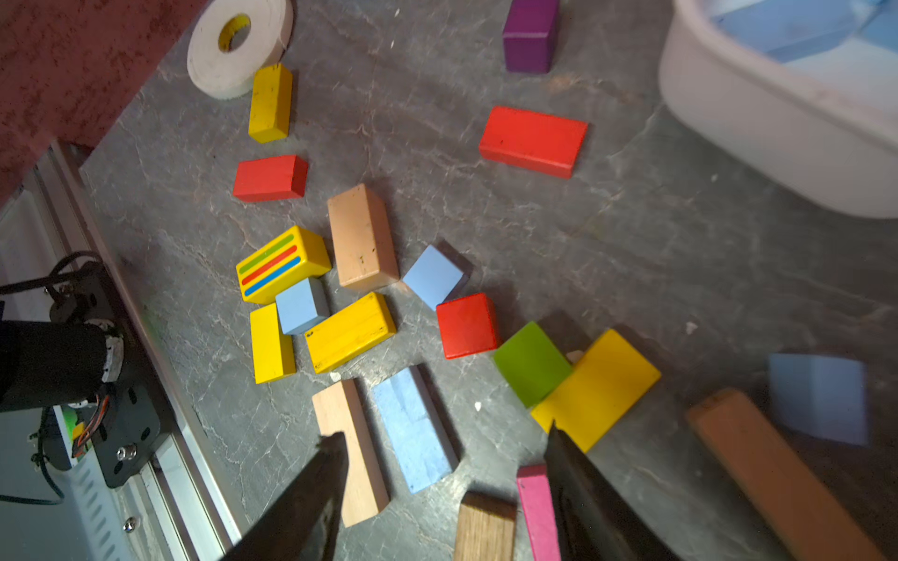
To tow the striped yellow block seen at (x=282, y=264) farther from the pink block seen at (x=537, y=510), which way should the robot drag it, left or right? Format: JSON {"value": "left"}
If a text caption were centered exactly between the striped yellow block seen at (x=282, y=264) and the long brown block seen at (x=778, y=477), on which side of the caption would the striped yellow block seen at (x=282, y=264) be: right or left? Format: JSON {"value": "left"}
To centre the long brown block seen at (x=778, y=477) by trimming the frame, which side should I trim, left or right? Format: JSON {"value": "left"}
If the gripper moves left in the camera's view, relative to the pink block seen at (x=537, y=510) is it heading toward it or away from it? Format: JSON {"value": "away from it"}
